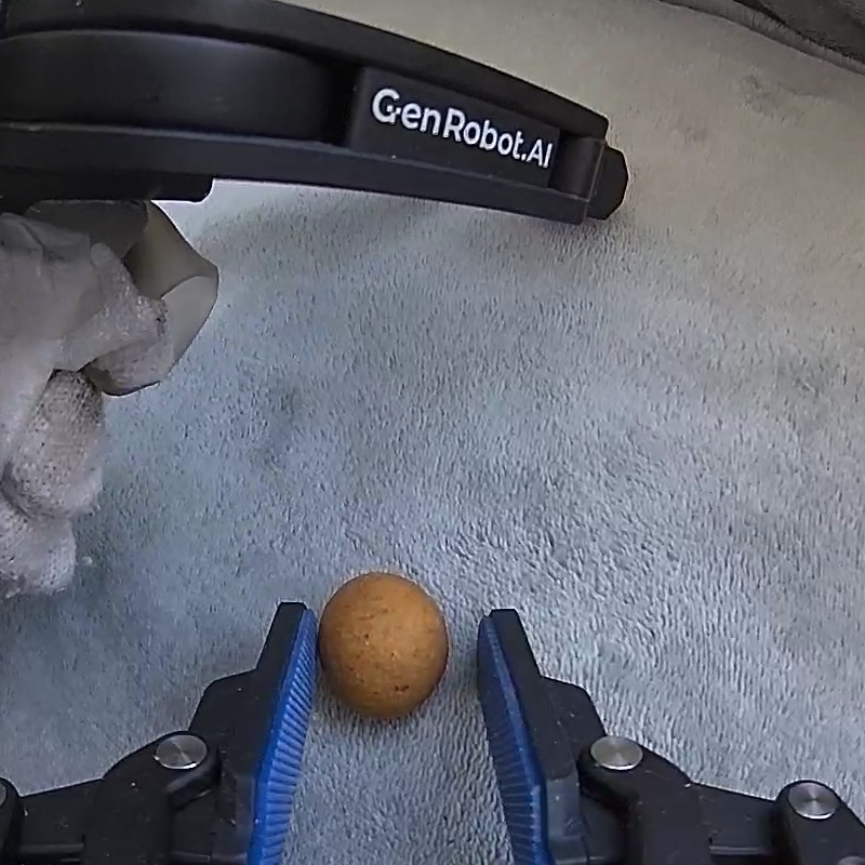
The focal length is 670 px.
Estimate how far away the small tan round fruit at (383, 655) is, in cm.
13.0
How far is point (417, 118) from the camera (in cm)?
6.8
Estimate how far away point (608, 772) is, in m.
0.075
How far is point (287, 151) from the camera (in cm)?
6.1
